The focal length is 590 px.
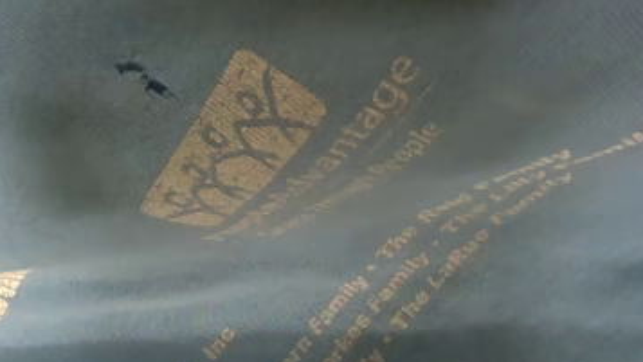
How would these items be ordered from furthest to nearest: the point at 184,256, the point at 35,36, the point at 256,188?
the point at 184,256, the point at 256,188, the point at 35,36

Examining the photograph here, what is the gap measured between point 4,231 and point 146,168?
0.125 feet

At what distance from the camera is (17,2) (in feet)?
0.29

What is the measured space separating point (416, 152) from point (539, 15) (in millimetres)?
31

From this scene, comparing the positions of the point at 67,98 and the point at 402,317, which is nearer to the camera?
the point at 67,98

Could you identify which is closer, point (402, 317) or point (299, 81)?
point (299, 81)

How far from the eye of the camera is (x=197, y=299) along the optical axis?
6.03 inches

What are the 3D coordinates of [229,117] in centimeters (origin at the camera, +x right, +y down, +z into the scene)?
(-1.6, -1.1, 10.0)

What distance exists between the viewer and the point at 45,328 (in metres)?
0.16

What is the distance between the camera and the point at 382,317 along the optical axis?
0.519ft

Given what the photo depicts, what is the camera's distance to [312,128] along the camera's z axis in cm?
10.2

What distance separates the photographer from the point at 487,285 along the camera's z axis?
15.5 cm

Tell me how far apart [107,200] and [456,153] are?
68 millimetres

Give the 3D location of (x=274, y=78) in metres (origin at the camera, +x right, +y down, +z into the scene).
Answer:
(-0.008, -0.016, 0.095)

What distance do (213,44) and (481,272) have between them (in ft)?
0.31

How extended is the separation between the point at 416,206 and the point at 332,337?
0.156 feet

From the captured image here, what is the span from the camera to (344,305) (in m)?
0.16

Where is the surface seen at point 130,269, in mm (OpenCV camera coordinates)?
(-49, 22, 144)

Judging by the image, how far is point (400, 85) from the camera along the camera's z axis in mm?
99

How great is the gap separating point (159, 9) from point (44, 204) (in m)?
0.05

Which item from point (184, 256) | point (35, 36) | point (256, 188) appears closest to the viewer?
point (35, 36)

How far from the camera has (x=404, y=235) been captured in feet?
0.48

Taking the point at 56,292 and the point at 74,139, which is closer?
the point at 74,139
